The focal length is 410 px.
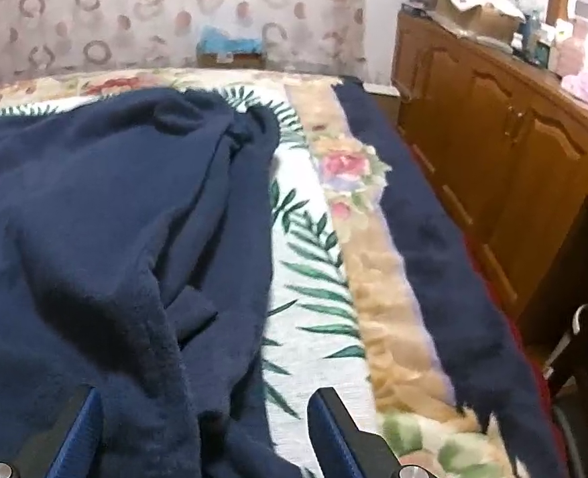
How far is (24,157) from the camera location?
0.258 metres

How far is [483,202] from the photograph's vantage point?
139.2cm

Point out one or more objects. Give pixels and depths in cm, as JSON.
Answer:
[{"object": "wooden cabinet", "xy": [523, 140], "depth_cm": 113.1}]

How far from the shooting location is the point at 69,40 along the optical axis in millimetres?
1791

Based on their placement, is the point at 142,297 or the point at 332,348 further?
the point at 332,348

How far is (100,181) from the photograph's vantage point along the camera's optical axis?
19.7 centimetres

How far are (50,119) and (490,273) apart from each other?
138.8 cm

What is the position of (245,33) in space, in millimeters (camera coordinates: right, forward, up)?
(-201, 1946, 1060)

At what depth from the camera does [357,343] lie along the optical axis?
17.7cm

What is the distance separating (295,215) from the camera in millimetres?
246

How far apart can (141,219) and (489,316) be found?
1.797 feet

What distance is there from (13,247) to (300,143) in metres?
0.231

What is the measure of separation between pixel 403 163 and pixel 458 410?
0.629 metres

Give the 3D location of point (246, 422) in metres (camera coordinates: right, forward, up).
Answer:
(-0.015, 0.137, -0.065)

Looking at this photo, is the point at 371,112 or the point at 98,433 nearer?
the point at 98,433

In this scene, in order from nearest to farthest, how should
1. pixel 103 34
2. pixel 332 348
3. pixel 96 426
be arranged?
pixel 96 426, pixel 332 348, pixel 103 34

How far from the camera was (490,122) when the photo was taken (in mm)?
1308

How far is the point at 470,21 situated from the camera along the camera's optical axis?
4.544ft
